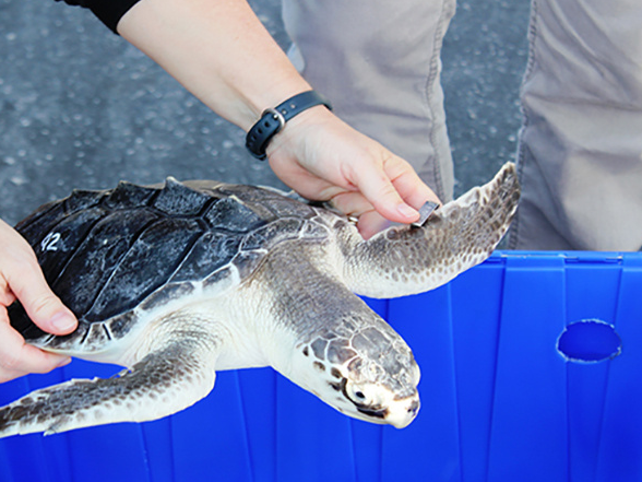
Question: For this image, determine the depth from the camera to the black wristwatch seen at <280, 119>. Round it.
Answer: 91 centimeters, roughly.

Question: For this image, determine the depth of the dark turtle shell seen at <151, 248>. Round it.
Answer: 84 centimeters, roughly.

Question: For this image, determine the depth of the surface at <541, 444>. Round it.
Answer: 96 centimeters, roughly.

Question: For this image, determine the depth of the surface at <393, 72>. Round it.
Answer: 111 centimeters, roughly.

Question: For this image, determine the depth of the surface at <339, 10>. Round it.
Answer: 106 centimeters, roughly.

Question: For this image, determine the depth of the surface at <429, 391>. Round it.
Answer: 95 centimeters, roughly.

